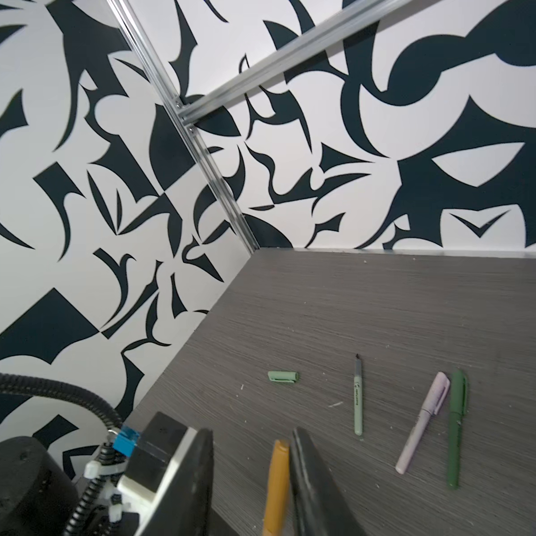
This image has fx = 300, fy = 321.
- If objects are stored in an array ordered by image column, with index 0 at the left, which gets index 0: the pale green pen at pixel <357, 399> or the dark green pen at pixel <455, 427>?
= the pale green pen
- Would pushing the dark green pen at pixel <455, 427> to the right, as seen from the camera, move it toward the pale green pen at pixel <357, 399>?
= no
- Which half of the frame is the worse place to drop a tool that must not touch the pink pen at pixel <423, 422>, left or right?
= right
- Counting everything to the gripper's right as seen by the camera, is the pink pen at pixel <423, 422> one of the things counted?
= yes
